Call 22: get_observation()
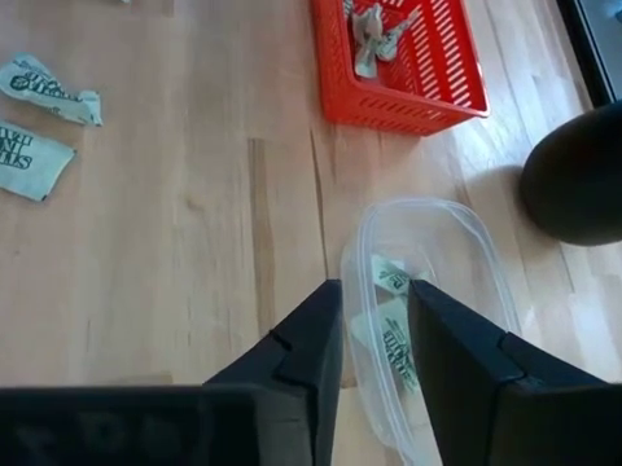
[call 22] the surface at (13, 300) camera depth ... 19.4 cm
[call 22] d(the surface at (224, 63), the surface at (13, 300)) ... 17.9 cm
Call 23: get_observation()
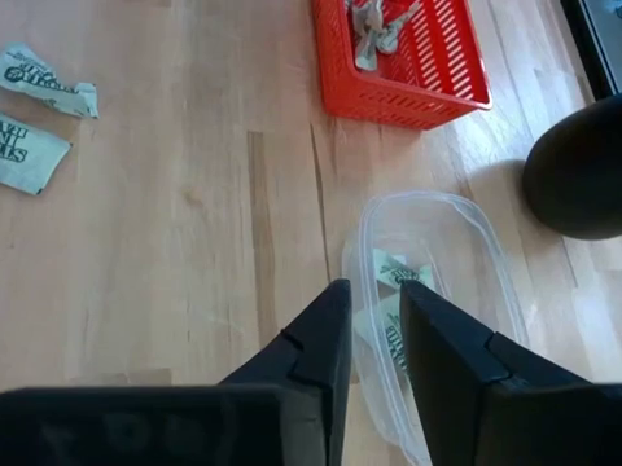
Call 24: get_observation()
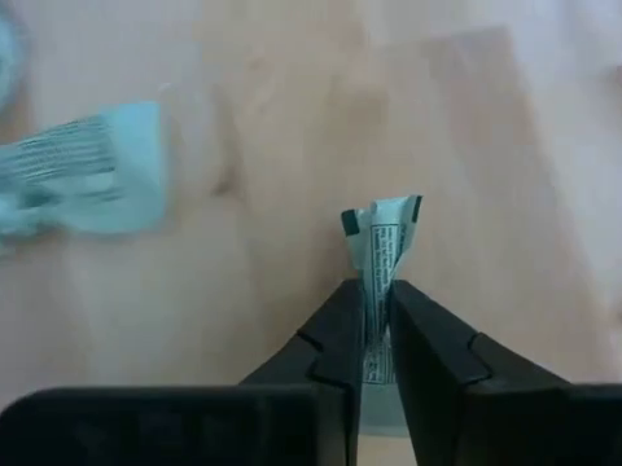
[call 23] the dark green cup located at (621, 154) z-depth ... 26.2 cm
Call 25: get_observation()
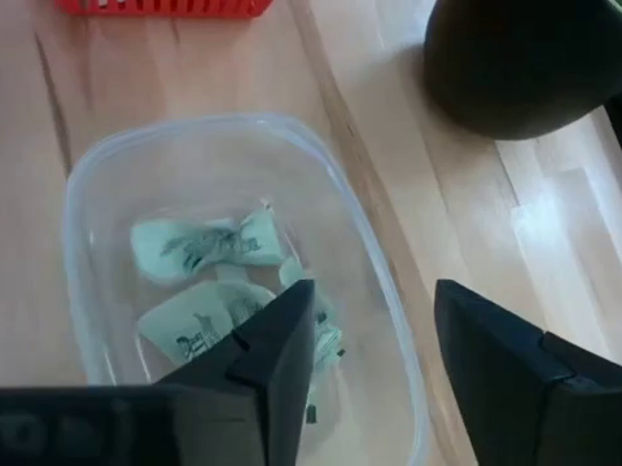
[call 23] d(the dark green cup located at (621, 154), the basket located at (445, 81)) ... 13.1 cm
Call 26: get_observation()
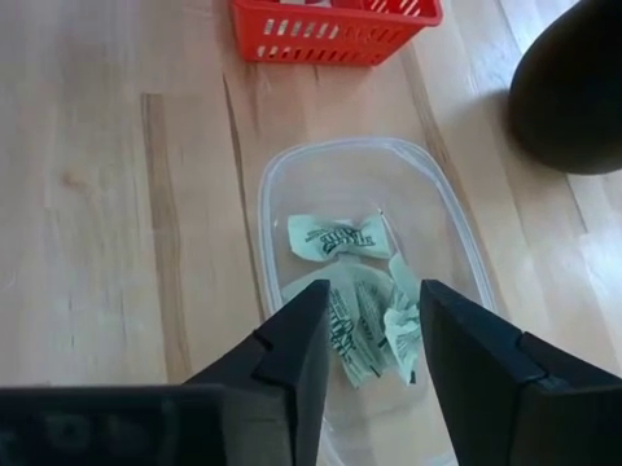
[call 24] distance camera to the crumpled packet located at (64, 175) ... 10.4 cm
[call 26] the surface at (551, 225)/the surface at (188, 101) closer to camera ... the surface at (188, 101)
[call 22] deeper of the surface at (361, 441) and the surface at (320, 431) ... the surface at (361, 441)
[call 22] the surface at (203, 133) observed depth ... 25.5 cm
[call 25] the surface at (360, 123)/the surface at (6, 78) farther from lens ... the surface at (360, 123)
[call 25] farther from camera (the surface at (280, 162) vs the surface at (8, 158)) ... the surface at (280, 162)
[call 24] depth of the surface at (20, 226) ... 10.1 cm
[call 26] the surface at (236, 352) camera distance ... 7.0 cm
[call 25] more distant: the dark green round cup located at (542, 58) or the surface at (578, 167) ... the surface at (578, 167)
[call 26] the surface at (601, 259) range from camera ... 27.4 cm
